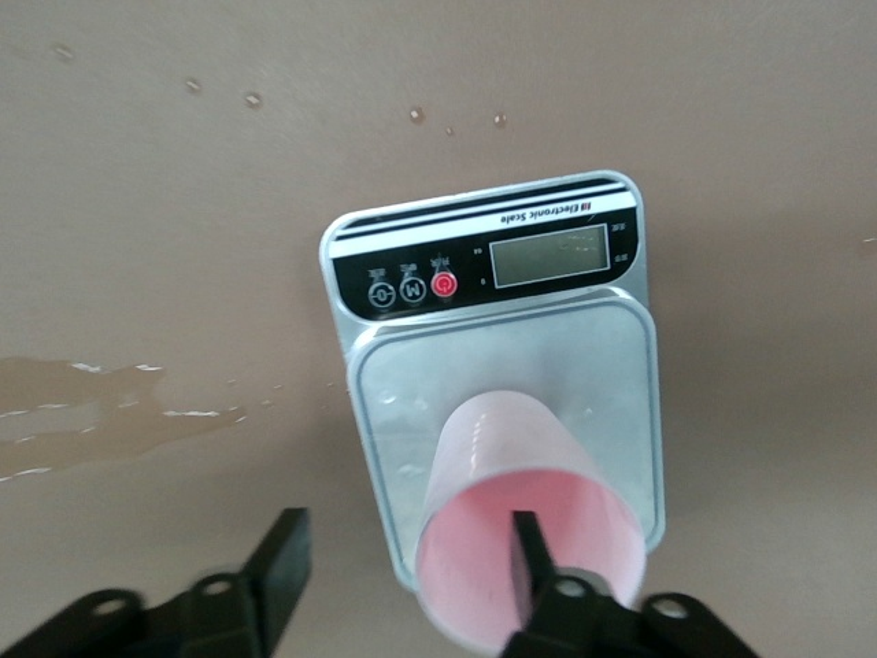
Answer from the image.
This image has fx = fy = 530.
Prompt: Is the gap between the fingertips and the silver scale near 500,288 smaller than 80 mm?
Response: No.

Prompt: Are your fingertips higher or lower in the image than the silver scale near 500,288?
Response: The fingertips are lower in the image.

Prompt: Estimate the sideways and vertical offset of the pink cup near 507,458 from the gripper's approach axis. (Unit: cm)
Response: You'd move 3.2 cm right and 2.1 cm up.

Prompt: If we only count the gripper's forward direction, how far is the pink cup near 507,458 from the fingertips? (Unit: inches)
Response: 0.5 in in the pointing direction.

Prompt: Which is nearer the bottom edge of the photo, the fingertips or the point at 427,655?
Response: The point at 427,655 is closer to the bottom edge than the fingertips.

